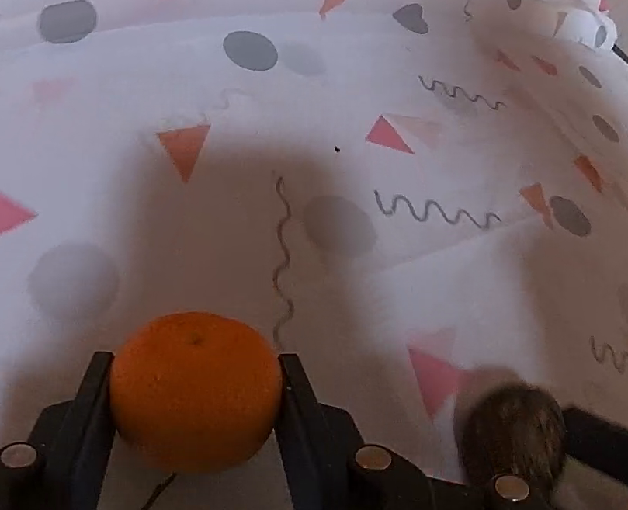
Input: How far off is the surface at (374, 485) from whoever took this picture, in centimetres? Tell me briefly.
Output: The surface at (374, 485) appears at a camera distance of 7.5 cm.
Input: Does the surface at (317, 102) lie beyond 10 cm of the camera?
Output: Yes.
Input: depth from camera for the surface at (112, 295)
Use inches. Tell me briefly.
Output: The range from the camera to the surface at (112, 295) is 5.6 in.
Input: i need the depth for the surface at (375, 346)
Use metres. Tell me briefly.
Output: From where the picture was taken, the surface at (375, 346) is about 0.163 m away.
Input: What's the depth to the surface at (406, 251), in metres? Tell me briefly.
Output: The surface at (406, 251) appears at a camera distance of 0.194 m.
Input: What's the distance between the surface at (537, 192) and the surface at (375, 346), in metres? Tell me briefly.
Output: The Euclidean distance from the surface at (537, 192) to the surface at (375, 346) measures 0.154 m.
